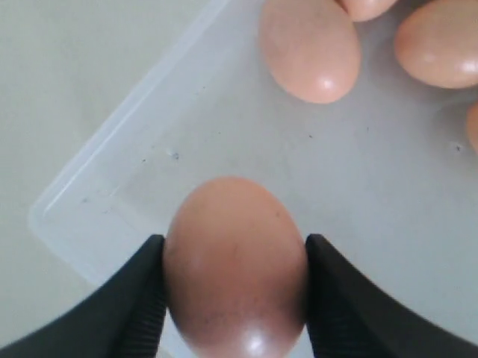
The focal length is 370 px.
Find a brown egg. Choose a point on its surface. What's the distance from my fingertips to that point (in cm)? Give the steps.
Where the fingertips would meet: pixel (236, 262), depth: about 12.0 cm
Brown egg: pixel (236, 257), depth: about 9.4 cm
Ahead = object depth - fingertip depth = 9.4 - 12.0 = -2.6 cm
Right of the fingertips: about 0.0 cm
Down from the fingertips: about -0.8 cm
Total distance = sqrt(ahead^2 + right^2 + down^2) = sqrt((-2.6)^2 + 0.0^2 + (-0.8)^2) = 2.7 cm
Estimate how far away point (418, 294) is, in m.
0.20
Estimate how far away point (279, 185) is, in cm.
20.8
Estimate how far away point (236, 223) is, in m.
0.10
